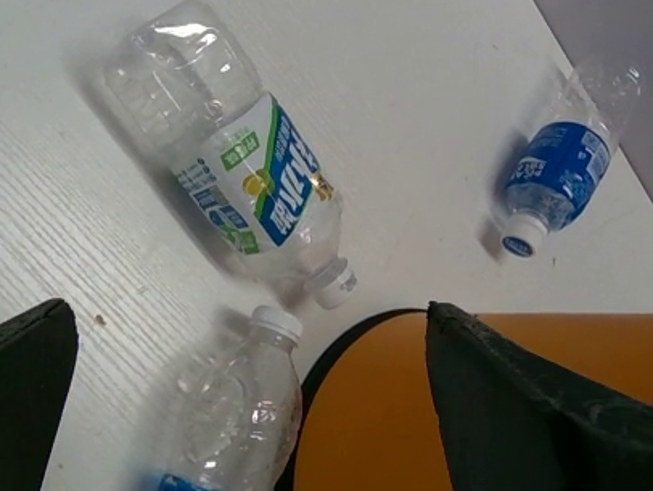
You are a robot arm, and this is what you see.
**Along the viewing direction, how far away is point [388, 68]?
[1] 1.106 meters
[2] 1.663 meters
[3] 0.489 meters
[4] 0.736 meters**
3

**Say the depth of point [143, 437].
[1] 0.191 meters
[2] 0.350 meters**
2

**Work out which of point [73, 237] and point [348, 335] is closer to the camera.
[1] point [348, 335]
[2] point [73, 237]**
2

**Looking at this photo, would you say point [160, 457] is nearer to the camera than point [449, 113]?
[1] Yes
[2] No**
1

**At what distance from the camera does point [193, 424] appear?
[1] 0.359 meters
[2] 0.896 meters
[3] 0.227 meters
[4] 0.567 meters**
1

**Calculate the distance from point [143, 437] to point [449, 113].
[1] 0.165 meters
[2] 0.344 meters
[3] 0.080 meters**
2

**Please estimate how far point [193, 424] lies from point [73, 237].
[1] 0.126 meters
[2] 0.021 meters
[3] 0.039 meters
[4] 0.070 meters**
1

